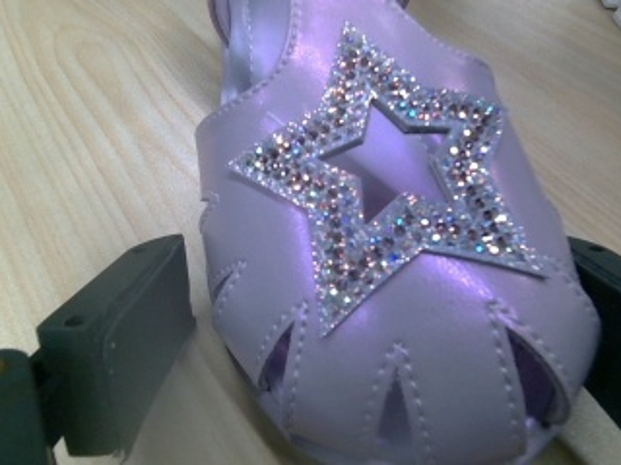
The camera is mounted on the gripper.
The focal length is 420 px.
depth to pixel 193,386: 9.5 centimeters
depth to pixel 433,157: 6.2 centimeters
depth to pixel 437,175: 6.2 centimeters
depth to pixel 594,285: 6.8 centimeters
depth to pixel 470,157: 6.2 centimeters
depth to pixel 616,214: 11.2 centimeters
